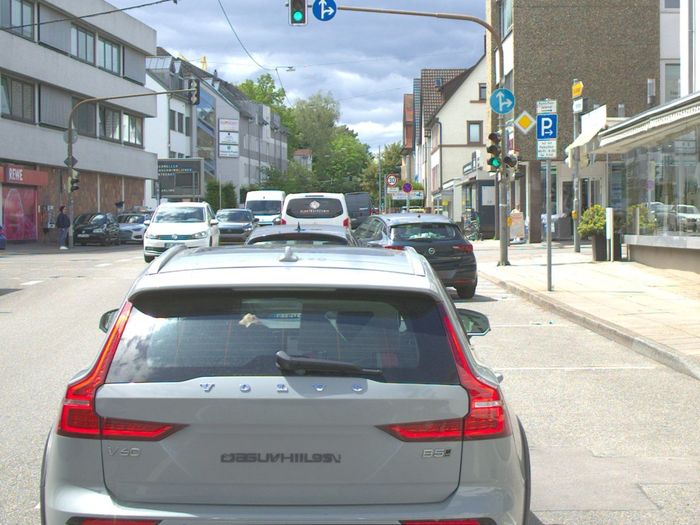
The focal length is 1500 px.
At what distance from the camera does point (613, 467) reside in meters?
9.69

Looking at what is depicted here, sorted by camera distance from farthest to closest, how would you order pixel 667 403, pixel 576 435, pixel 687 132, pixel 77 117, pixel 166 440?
1. pixel 77 117
2. pixel 687 132
3. pixel 667 403
4. pixel 576 435
5. pixel 166 440

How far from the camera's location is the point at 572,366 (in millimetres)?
15657

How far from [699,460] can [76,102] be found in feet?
207

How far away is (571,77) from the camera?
170ft

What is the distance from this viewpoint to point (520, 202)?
2455 inches

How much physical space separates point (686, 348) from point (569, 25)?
37.0 m

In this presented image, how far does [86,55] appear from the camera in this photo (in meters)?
72.5

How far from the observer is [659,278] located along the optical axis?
27.9 metres

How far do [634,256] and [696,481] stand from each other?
2560cm

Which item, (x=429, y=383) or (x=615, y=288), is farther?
(x=615, y=288)

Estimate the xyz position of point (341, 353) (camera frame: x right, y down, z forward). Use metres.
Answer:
(-0.04, 0.41, 6.78)

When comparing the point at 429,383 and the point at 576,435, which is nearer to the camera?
the point at 429,383

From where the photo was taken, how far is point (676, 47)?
5204 centimetres

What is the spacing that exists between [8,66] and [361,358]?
56567 millimetres

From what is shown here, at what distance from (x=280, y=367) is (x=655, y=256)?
26.0 metres

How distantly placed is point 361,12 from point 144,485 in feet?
101

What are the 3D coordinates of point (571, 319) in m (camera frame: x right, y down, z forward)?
(3.19, 0.82, 21.62)

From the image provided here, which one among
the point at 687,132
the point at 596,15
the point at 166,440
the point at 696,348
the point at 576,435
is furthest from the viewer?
the point at 596,15

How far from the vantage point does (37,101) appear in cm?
6545

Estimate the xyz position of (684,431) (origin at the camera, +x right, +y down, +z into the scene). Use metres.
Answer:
(2.52, 1.27, 11.32)

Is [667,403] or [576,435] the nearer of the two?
[576,435]

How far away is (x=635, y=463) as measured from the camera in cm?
992
